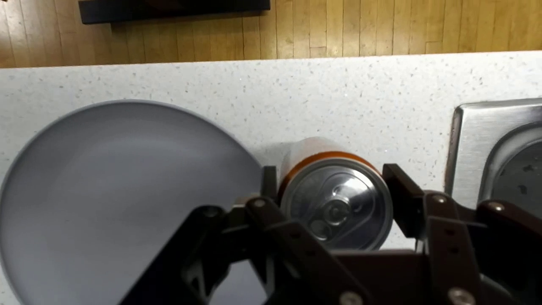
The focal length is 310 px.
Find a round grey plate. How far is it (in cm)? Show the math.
Pixel: (127, 190)
Opposite edges: (6, 276), (202, 117)
Span in the image = √((202 - 6)² + (276 - 117)²) = 252 px
True span ≈ 24.0 cm
Distance from the camera = focal length · true span / span in the image = 310 · 24.0 / 252 = 29.5 cm
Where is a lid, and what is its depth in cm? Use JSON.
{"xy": [335, 211], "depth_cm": 15.3}
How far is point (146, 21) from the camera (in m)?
1.078
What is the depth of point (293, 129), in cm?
28.0
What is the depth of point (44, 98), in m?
0.274
